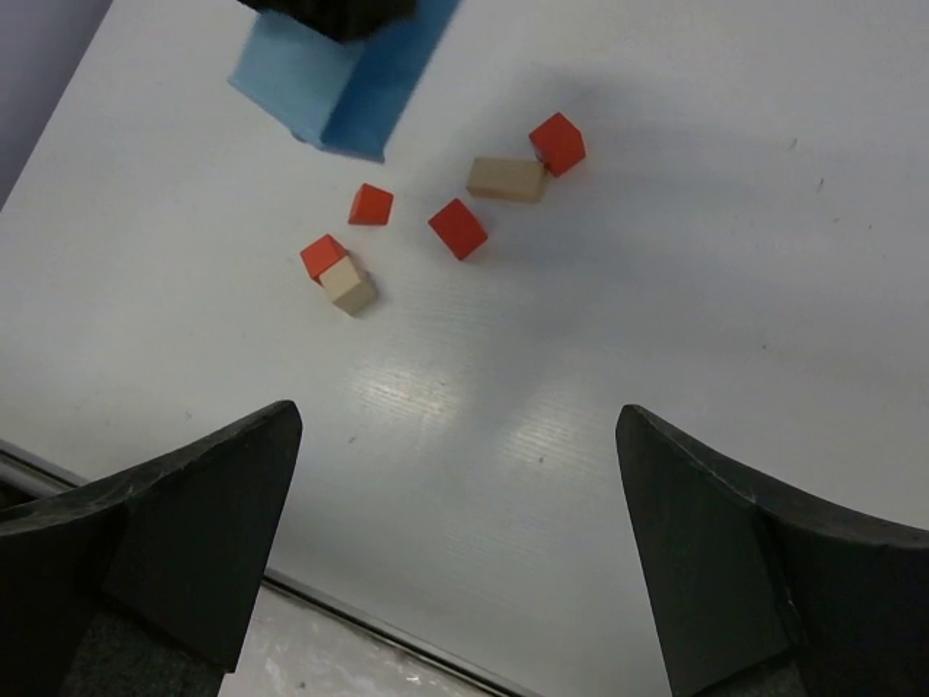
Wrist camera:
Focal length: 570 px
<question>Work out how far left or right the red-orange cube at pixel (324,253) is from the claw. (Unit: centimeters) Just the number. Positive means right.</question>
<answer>-11.8</answer>
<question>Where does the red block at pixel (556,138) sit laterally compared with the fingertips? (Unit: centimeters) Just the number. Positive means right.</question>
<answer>+6.2</answer>
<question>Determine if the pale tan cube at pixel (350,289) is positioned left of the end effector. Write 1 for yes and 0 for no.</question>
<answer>1</answer>
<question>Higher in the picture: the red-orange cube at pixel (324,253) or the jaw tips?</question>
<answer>the red-orange cube at pixel (324,253)</answer>
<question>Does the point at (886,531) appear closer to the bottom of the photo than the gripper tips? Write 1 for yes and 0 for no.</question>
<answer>1</answer>
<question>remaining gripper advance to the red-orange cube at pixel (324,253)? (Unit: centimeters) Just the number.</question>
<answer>26.6</answer>
